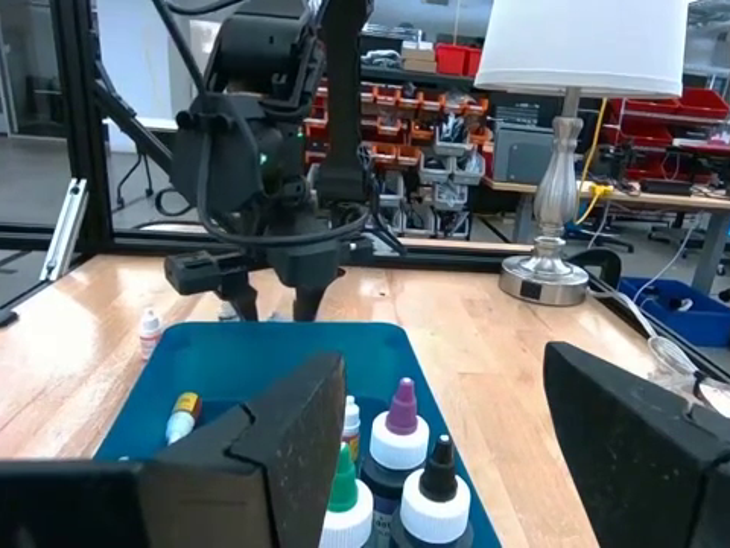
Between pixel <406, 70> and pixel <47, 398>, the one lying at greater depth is pixel <406, 70>.
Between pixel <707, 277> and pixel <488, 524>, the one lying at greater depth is pixel <707, 277>.
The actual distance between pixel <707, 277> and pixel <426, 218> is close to 1.78 m.
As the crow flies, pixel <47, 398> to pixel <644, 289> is 2.76 m.
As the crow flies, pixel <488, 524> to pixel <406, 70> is 2.12 m.
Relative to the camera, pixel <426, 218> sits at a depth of 2.40 m.
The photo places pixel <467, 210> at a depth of 2.31 m.
